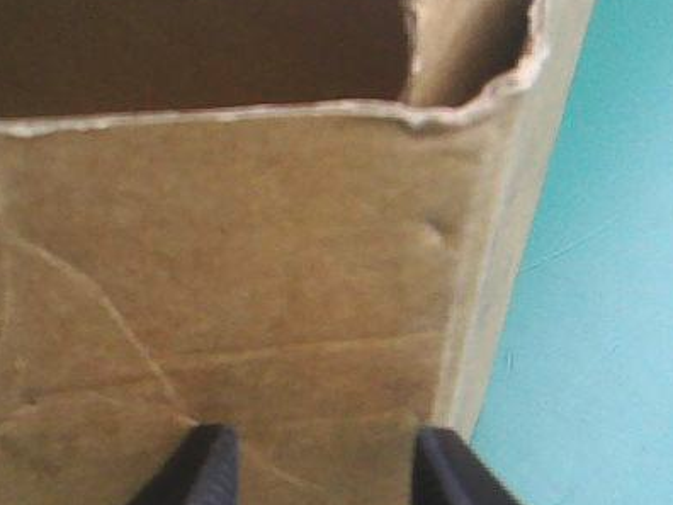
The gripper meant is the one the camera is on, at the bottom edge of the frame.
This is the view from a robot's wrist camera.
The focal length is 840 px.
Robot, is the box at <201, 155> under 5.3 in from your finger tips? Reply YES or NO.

YES

